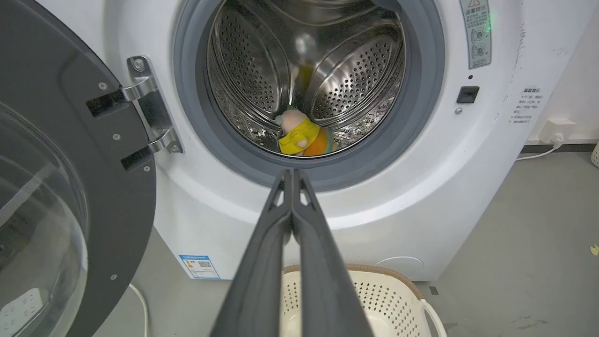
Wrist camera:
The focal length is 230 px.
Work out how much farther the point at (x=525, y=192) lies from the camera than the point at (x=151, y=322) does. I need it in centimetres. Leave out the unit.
22.6

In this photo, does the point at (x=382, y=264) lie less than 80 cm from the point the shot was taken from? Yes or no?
yes

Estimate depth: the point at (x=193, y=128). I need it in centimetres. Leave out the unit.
33.5

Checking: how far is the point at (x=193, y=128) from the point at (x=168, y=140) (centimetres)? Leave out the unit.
4.0

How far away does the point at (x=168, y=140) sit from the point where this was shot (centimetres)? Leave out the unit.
33.3

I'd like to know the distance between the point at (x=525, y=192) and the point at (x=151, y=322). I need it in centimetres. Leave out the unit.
120.5

